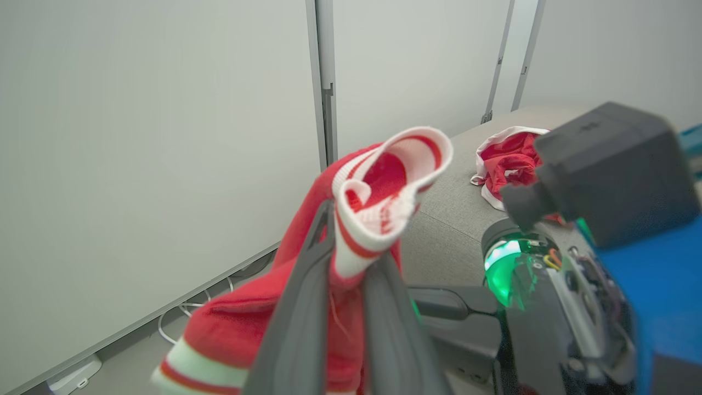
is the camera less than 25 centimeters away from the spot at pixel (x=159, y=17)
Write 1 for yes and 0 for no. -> 0
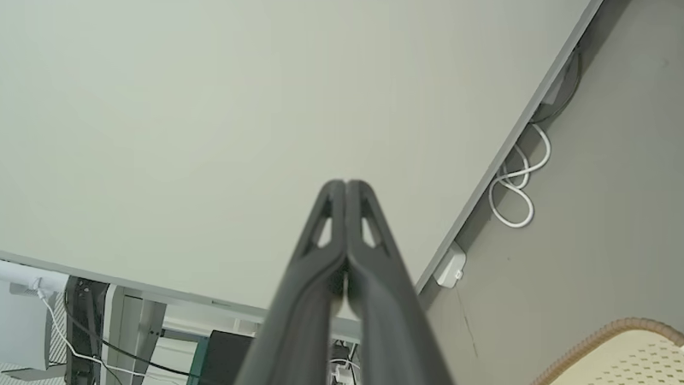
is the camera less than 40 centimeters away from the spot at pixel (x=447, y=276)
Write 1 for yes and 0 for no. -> 0
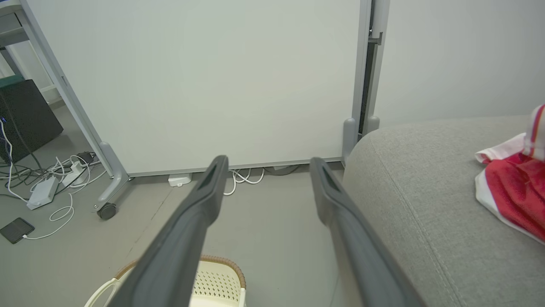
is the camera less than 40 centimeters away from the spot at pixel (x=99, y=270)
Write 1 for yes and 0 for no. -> 0
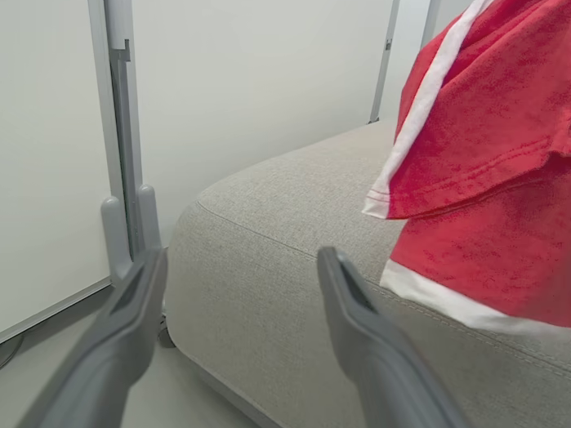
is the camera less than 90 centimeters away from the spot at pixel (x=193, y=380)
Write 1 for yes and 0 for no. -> 1
